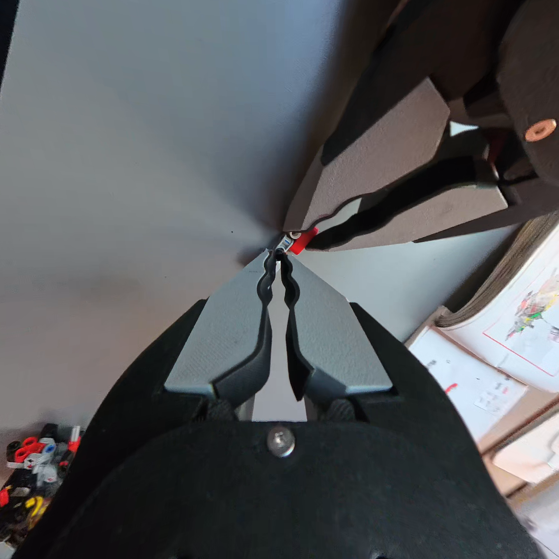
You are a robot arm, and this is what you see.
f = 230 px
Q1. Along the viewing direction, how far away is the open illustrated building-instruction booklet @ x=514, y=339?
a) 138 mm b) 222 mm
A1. b)

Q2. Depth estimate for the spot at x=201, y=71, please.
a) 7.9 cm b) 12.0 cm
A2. b)

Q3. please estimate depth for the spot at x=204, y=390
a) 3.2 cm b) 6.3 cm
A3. b)

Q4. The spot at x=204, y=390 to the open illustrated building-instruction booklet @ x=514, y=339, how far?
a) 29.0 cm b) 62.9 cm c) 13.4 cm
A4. a)

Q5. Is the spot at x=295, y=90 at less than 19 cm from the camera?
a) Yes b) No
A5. a)

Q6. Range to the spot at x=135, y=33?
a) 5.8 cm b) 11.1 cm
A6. b)

